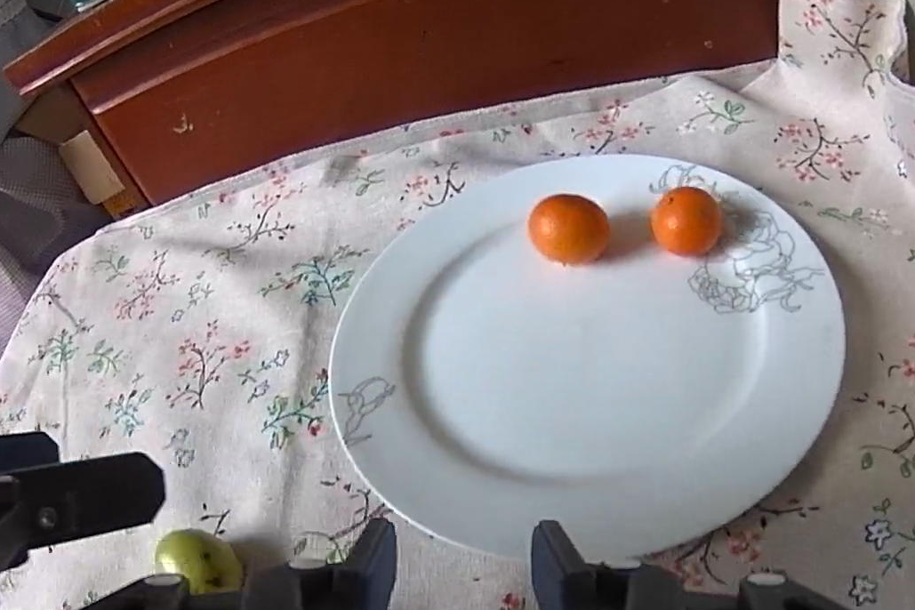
Prompt: Seen from the camera, does reaching the green fruit at (194, 553) from its left put the hand between the small orange at (569, 228) and the green fruit at (194, 553)? Return JSON.
Response: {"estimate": "no"}

Prompt: If you average the pixel positions of the small orange at (569, 228) and the green fruit at (194, 553), is the result to the left or right of the green fruit at (194, 553)? Return JSON.
Response: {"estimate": "right"}

